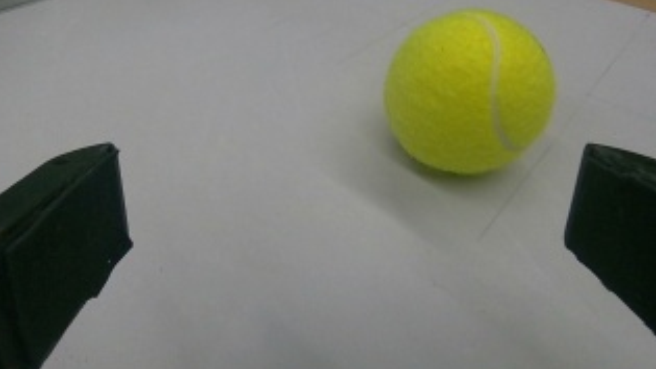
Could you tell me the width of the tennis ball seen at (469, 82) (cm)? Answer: 6.3
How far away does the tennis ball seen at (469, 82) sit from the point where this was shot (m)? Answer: 0.159
